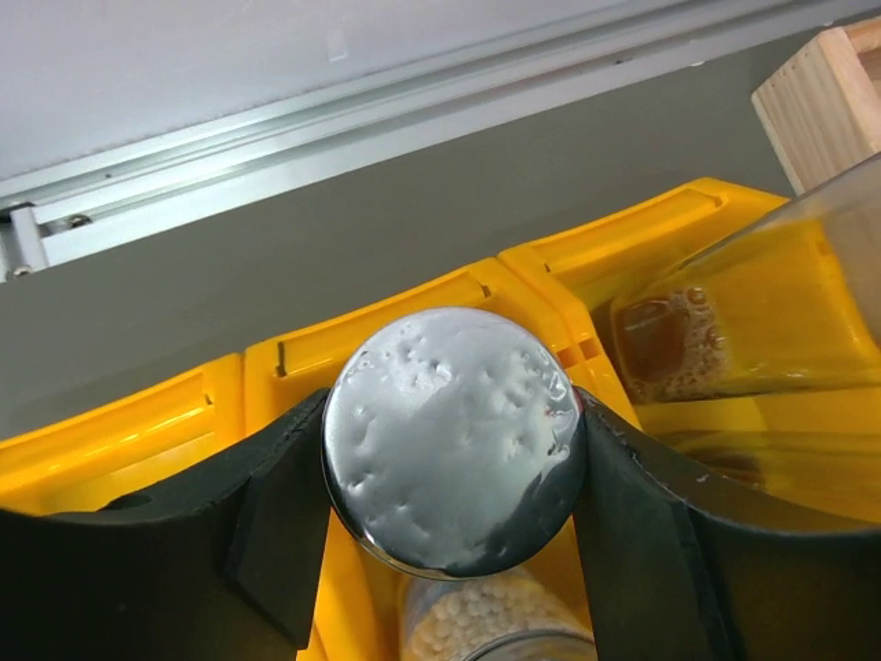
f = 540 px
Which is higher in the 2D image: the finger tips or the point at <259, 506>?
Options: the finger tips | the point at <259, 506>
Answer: the finger tips
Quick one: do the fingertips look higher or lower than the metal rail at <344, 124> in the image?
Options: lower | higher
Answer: lower
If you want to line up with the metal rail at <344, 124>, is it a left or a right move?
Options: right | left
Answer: left
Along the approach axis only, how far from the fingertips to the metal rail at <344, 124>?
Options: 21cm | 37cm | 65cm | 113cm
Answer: 21cm
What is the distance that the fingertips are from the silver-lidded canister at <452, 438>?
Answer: 4cm
